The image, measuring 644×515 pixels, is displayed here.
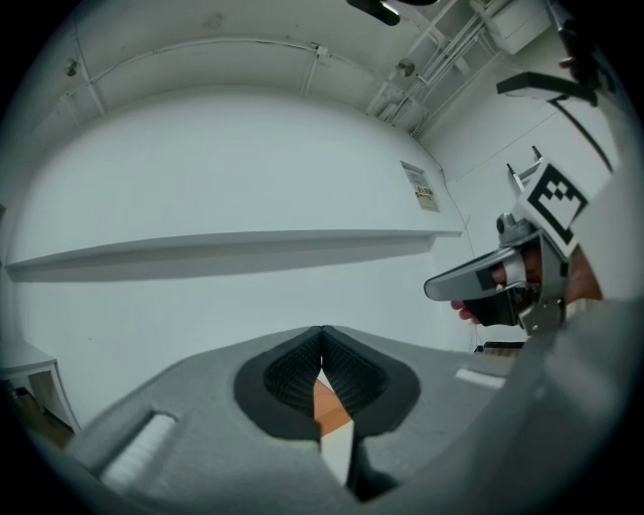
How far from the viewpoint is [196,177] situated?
1.904 feet

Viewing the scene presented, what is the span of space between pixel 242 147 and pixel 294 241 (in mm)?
642

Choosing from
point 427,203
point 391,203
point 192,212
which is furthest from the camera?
point 427,203

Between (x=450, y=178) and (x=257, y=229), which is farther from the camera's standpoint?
(x=450, y=178)

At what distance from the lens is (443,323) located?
3.676 ft

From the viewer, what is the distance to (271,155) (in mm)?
752

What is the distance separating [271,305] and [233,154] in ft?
2.75

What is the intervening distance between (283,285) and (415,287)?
98.1 centimetres

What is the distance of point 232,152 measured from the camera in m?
0.68

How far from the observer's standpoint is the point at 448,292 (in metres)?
0.12

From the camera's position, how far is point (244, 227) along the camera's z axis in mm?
616

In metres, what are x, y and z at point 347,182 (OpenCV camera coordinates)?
(0.153, -0.464, 0.888)

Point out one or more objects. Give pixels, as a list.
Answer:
- orange box (328, 400)

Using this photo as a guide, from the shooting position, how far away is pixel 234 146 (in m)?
0.69

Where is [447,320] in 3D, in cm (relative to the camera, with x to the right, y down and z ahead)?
(117.4, 60.5, 113.8)

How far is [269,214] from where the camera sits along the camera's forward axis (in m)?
0.67

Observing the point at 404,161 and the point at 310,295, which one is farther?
the point at 404,161

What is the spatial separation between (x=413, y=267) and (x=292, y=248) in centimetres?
94.7
